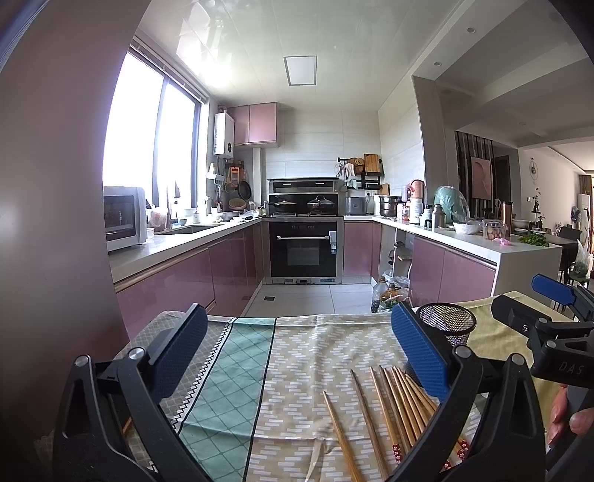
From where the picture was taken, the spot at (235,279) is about 1.67 m away.
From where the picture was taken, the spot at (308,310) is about 2.02 m away.
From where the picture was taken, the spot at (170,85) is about 1.55 m away.
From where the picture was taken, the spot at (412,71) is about 1.53 m away.
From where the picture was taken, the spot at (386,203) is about 2.20 m away.
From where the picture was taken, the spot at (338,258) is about 2.58 m away.
